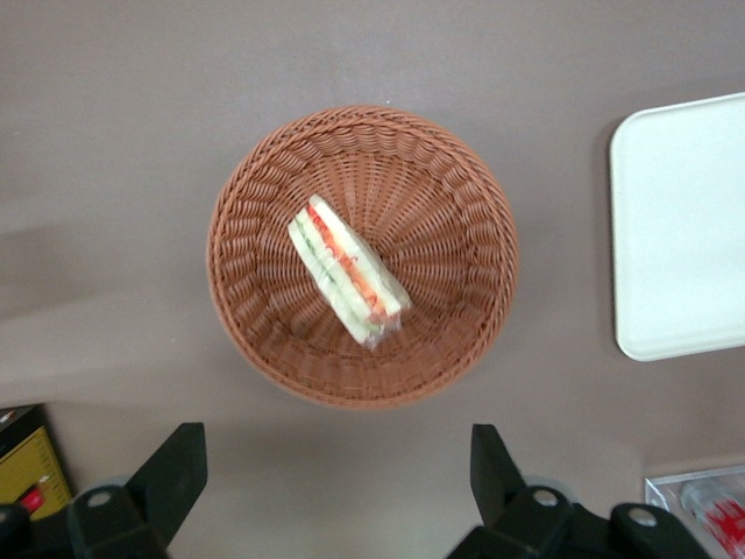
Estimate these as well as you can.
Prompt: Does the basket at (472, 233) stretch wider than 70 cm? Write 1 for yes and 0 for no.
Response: 0

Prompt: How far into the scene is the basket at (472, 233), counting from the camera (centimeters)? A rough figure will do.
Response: 45 cm

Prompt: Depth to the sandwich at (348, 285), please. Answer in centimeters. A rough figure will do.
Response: 38 cm

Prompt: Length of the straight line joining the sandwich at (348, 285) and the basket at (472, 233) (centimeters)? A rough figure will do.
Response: 15 cm

